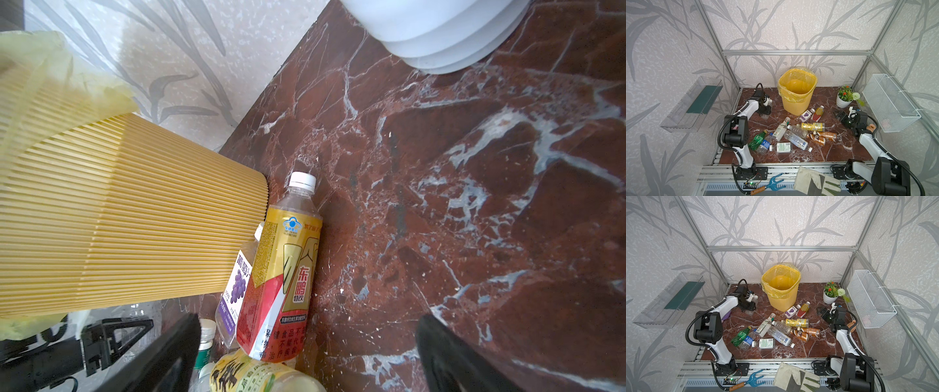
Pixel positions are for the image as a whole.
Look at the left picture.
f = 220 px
Is the red-and-gold labelled bottle located at column 284, row 271 within 3.7 centimeters of the gripper's line of approach? (Y/N)
Answer: N
Relative to the gripper, how far over to the left or right is the grape-labelled bottle located at column 237, row 285 in cm?
Answer: Left: 9 centimeters
Along the gripper's pointing direction, would the grape-labelled bottle located at column 237, row 285 lie beyond a 40 centimeters advance? (Y/N)
Answer: N
